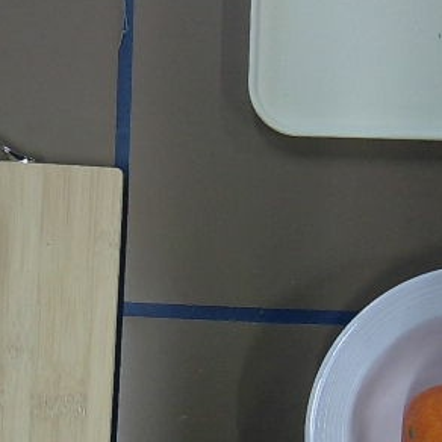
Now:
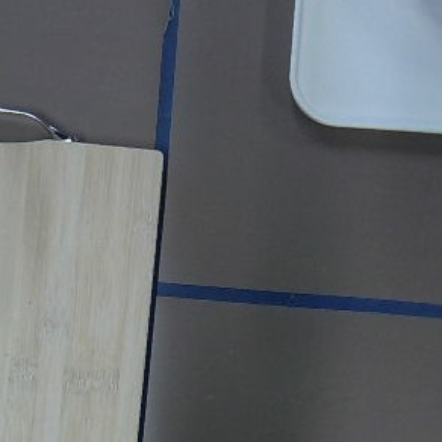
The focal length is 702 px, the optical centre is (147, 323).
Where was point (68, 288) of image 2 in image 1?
[31, 312]
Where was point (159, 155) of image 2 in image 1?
[118, 172]
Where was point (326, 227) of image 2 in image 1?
[293, 239]
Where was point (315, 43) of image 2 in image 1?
[274, 51]
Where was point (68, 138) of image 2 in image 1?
[25, 159]
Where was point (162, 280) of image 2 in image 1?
[128, 300]
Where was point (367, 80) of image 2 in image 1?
[329, 87]
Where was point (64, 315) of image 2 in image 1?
[28, 340]
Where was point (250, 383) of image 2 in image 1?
[222, 402]
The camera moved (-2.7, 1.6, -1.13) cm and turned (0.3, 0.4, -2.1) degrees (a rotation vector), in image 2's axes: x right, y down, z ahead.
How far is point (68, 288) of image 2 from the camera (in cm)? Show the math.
In image 1: (31, 312)
Lens distortion: small
Corrected for the turn = (31, 312) rotated by (-0.3, -0.4, 2.1) degrees = (26, 311)
Shift in x = 26 - 68 = -42 px
Pixels from centre = 26 - 147 = -121 px
Depth = (focal length · move right - pixels from centre · move ahead) / shift = (702 · (-2.7) - (-121) · (-1.13)) / (-42) = (-1895.4 - 136.73) / (-42) = -2032.13 / (-42) = 48.4 cm
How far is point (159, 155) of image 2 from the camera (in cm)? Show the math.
In image 1: (118, 172)
Lens distortion: small
Corrected for the turn = (118, 172) rotated by (-0.3, -0.4, 2.1) degrees = (119, 175)
Shift in x = 119 - 159 = -40 px
Pixels from centre = 119 - 147 = -28 px
Depth = (focal length · move right - pixels from centre · move ahead) / shift = (702 · (-2.7) - (-28) · (-1.13)) / (-40) = (-1895.4 - 31.64) / (-40) = -1927.04 / (-40) = 48.2 cm
